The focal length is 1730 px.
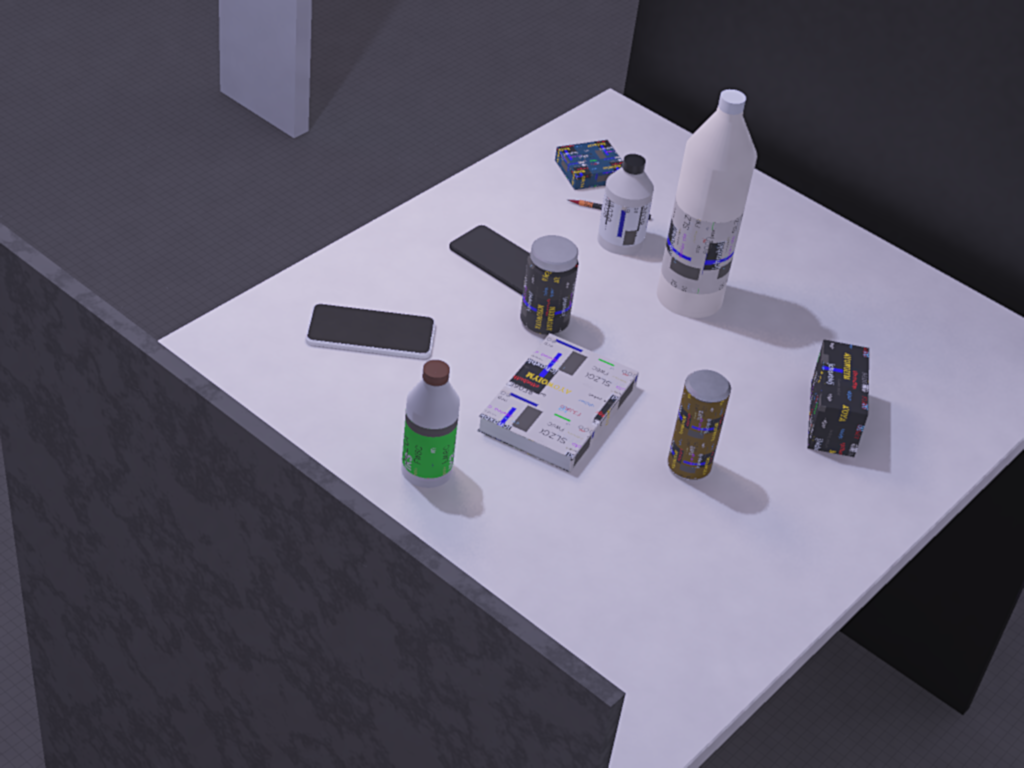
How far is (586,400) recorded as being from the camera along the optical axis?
6.813 feet

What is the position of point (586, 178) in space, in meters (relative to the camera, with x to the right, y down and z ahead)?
(0.105, -0.288, 2.428)

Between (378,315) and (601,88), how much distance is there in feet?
6.85

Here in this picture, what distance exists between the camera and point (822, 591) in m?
1.92

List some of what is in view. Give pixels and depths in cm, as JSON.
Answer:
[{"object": "box", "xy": [839, 398], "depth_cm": 205.3}, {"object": "phone", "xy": [493, 255], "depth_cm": 229.4}]

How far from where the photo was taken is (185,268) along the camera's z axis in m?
3.48

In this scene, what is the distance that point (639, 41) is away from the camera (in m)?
2.63

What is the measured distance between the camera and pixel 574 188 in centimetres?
243.3

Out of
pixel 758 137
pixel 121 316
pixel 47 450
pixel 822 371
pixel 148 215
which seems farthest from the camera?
pixel 148 215

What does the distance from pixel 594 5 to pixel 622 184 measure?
226.3 centimetres

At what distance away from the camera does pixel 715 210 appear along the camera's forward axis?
2136 mm

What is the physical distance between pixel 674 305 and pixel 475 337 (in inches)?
10.61

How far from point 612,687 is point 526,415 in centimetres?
65.9

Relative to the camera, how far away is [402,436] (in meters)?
2.03

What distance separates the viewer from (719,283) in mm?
2225

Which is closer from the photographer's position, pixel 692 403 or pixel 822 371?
pixel 692 403

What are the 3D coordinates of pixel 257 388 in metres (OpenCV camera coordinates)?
(-0.304, 0.005, 2.070)

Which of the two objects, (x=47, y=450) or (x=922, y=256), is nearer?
(x=47, y=450)
